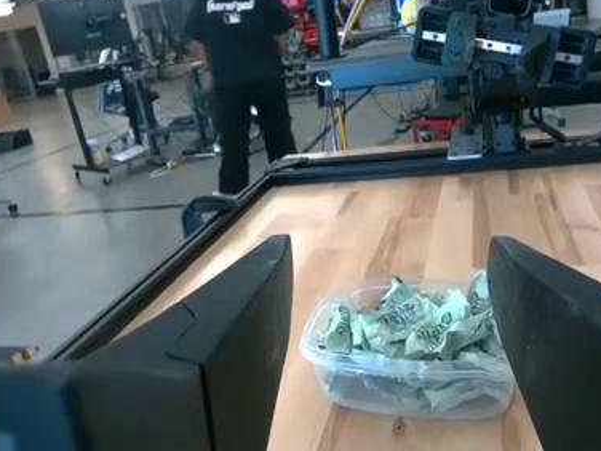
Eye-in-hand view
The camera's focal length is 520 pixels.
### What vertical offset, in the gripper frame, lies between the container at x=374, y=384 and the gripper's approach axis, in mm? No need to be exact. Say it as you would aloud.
one hundred sixty-four millimetres down

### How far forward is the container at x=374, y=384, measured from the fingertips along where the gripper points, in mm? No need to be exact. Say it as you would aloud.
one hundred forty-one millimetres

